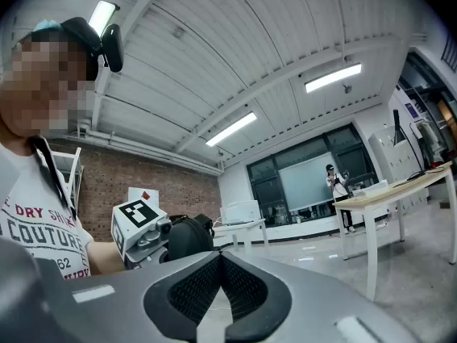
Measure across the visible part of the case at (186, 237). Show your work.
Actual size ≈ 5.3 cm
Edges: (168, 237), (213, 237)
Apparent size = 213 − 168 = 45 px
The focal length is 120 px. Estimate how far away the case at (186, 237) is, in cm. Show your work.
Distance = focal length × actual size / apparent size = 120 × 5.3 / 45 = 14.1 cm
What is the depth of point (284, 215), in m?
3.21
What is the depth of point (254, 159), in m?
3.88
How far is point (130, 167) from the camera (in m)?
2.35
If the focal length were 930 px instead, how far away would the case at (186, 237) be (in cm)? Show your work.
Distance = focal length × actual size / apparent size = 930 × 5.3 / 45 = 109.5 cm
